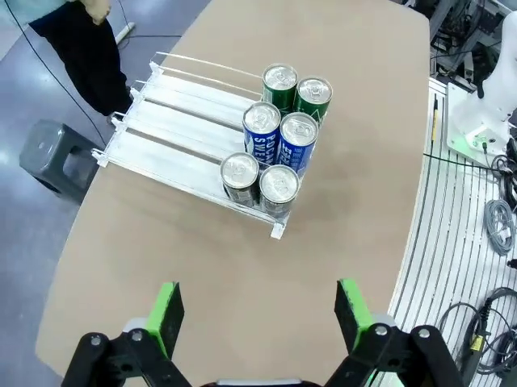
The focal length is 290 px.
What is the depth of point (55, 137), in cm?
107.8
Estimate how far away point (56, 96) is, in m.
1.650
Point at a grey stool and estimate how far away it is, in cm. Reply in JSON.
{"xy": [52, 140], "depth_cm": 107.4}
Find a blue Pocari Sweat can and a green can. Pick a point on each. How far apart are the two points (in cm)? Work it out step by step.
Blue Pocari Sweat can: at (261, 120), depth ≈ 38.2 cm
Green can: at (279, 76), depth ≈ 40.3 cm
Offset in the image plane ≈ 7.8 cm
Depth offset = 40.3 - 38.2 = 2.1 cm
Straight-line distance = √(offset in the image plane² + depth offset²) = √(7.8² + 2.1²) = 8.1 cm
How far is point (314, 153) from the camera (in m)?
0.523
